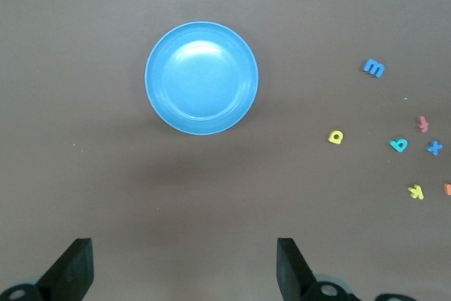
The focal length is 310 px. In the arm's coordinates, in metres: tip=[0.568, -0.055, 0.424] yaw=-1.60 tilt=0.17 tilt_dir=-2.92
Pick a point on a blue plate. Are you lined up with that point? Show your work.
Blue plate: at (201, 77)
Going straight down, the gripper lands at: (189, 103)
Offset right in the image ≈ 0.024 m
Offset up in the image ≈ 0.046 m
Image right, in the arm's axes = (cos(yaw), sin(yaw)) = (cos(-1.60), sin(-1.60)) = (-0.029, -1.000)
Image up, in the arm's axes = (-sin(yaw), cos(yaw)) = (1.000, -0.029)
Move = offset right × image right + offset up × image up = 0.024 × (-0.029, -1.000) + 0.046 × (1.000, -0.029) = (0.045, -0.025) m
Target = tip + move = (0.568, -0.055) + (0.045, -0.025) = (0.613, -0.080) m
Distance to move = √(0.045² + (-0.025)²) = 0.051 m
Lined up (within 0.02 m)? 0.051 ≥ 0.02, so no
